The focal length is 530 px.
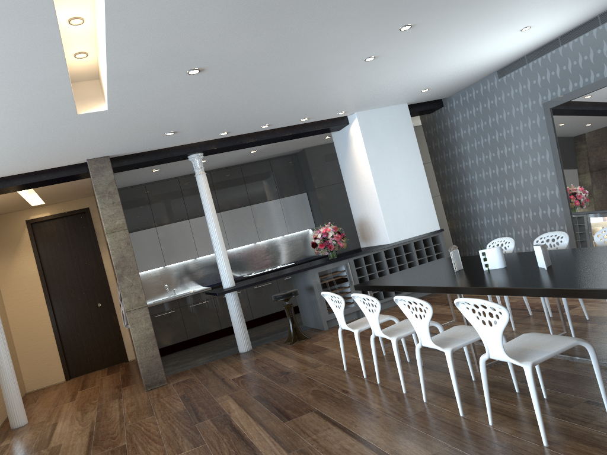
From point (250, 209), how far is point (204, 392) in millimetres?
4765

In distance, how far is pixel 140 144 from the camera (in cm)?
652

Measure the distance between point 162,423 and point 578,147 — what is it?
19.0ft

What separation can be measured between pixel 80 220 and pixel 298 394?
6144 millimetres

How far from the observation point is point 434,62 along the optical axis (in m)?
6.24

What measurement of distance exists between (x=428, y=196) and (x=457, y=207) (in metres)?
1.17

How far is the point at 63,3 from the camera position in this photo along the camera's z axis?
3474 millimetres

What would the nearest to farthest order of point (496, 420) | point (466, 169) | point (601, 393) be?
point (601, 393) → point (496, 420) → point (466, 169)

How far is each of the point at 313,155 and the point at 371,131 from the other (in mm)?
2268

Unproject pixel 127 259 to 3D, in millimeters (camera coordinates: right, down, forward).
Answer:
(-2219, 400, 6636)

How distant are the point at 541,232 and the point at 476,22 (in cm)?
363

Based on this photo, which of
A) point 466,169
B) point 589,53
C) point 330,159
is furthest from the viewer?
point 330,159

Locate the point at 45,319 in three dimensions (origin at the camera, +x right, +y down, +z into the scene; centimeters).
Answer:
(-435, 155, 887)

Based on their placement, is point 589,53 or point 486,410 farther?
point 589,53

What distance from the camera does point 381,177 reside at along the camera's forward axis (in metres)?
8.00

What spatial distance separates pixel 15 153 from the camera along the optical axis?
5.55 meters

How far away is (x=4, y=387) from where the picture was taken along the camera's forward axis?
640 centimetres

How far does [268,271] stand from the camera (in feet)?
31.7

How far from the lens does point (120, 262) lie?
6600 millimetres

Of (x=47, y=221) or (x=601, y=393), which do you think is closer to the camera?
(x=601, y=393)

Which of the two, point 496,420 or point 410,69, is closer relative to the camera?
point 496,420

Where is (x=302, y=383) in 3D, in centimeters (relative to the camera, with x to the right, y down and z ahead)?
(-1, 153, 515)

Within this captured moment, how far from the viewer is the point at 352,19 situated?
4243 mm
